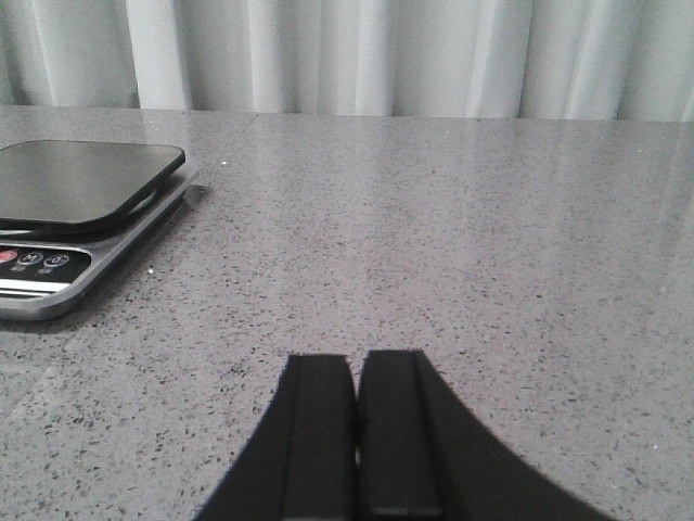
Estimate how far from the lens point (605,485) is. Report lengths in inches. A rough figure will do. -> 8 in
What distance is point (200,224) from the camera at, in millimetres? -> 386 mm
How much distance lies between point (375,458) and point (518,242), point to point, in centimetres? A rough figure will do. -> 31 cm
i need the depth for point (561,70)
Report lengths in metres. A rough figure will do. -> 0.68 m
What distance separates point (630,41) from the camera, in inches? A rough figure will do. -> 25 in
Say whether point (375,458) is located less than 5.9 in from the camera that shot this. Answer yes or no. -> yes
